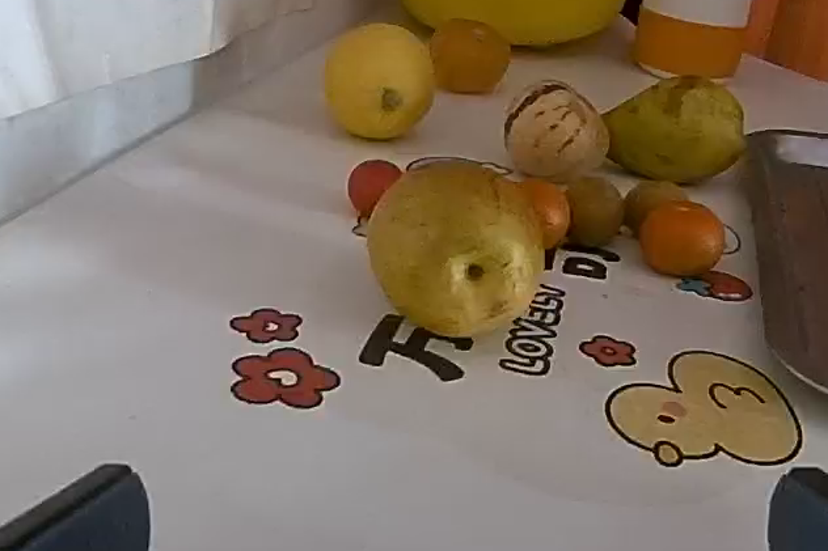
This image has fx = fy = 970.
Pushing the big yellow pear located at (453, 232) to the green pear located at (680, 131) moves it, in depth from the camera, farther
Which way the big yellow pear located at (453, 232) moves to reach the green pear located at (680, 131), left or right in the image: right.
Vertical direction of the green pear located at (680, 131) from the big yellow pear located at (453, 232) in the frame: up
